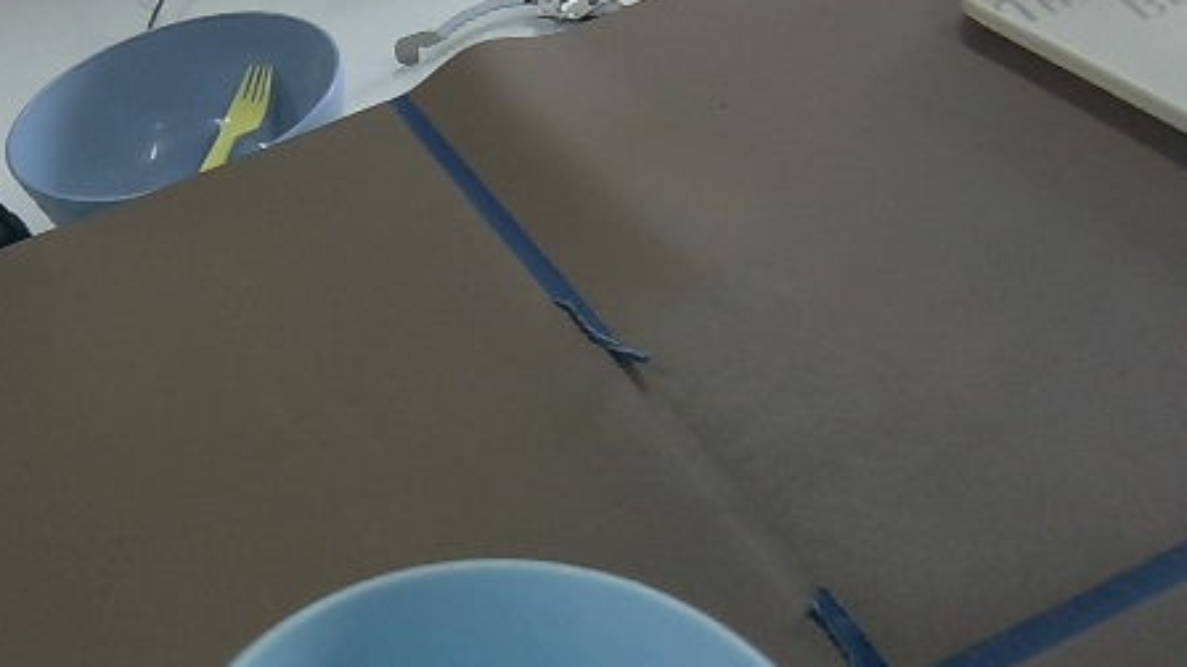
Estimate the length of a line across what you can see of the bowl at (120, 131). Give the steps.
Real size ≈ 19.4 cm
Edge pixels: (9, 166), (332, 40)
Apparent size = √((332 - 9)² + (166 - 40)²) = 347 px
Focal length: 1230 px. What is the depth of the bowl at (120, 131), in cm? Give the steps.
Depth = focal length × real size / apparent size = 1230 × 19.4 / 347 = 68.8 cm
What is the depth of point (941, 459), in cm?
39.1
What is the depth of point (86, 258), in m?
0.580
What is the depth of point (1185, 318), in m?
0.411
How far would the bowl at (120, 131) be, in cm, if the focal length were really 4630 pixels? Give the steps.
Depth = focal length × real size / apparent size = 4630 × 19.4 / 347 = 258.9 cm
